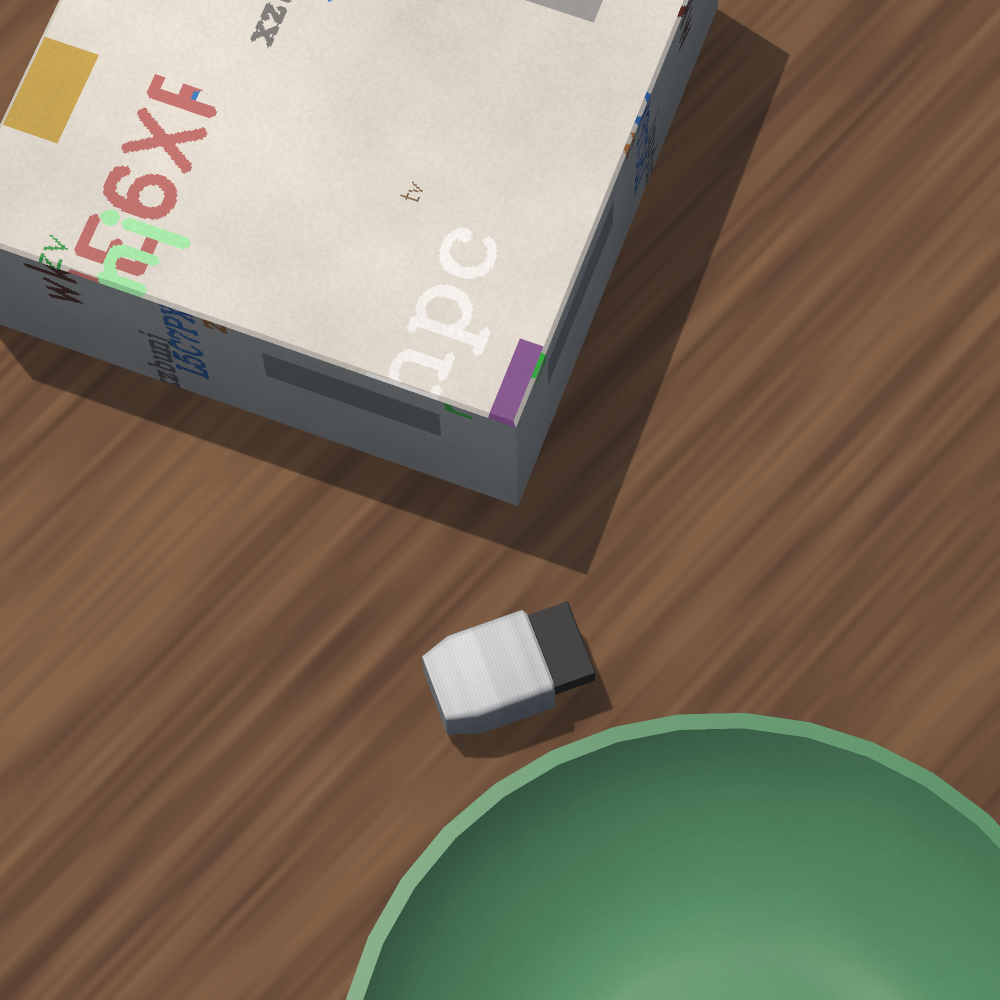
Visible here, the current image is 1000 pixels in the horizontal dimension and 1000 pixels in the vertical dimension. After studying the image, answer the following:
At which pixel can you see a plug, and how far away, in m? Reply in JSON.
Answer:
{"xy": [506, 669], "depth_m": 0.640}

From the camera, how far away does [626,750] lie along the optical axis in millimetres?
621

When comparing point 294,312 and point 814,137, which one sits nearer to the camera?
point 294,312

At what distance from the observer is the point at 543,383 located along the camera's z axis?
641mm

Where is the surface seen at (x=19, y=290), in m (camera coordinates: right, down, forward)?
(-0.095, -0.041, 0.658)

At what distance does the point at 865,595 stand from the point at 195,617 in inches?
5.23

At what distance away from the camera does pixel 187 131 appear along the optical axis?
0.647 m

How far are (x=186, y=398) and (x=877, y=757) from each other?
16.1cm

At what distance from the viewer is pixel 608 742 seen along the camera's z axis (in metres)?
0.619

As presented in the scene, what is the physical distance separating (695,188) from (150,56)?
118 millimetres

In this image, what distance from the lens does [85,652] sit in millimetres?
657

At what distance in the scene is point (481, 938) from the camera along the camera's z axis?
2.044 feet

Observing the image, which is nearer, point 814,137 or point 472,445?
point 472,445

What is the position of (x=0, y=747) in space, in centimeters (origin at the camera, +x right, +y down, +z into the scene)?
(-9.8, 4.8, 65.1)

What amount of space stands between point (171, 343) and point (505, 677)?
9.3 centimetres

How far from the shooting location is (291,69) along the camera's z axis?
2.137 feet

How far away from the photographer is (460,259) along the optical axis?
637mm
